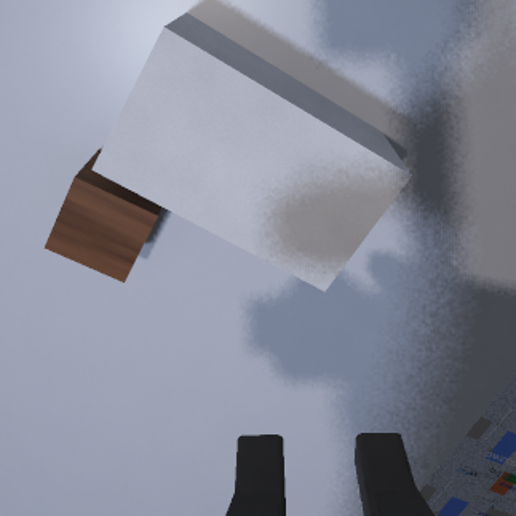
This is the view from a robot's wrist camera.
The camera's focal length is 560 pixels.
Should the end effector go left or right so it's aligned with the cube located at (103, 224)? The answer is left.
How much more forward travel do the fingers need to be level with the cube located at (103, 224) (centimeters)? The cube located at (103, 224): 10.9 centimeters.
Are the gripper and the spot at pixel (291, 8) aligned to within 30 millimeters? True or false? False.
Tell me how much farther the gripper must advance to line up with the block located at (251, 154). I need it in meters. The block located at (251, 154) is 0.090 meters ahead.
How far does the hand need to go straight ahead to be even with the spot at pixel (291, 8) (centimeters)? Roughly 14.5 centimeters ahead of the tips.
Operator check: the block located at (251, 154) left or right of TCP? From what I can see, left.
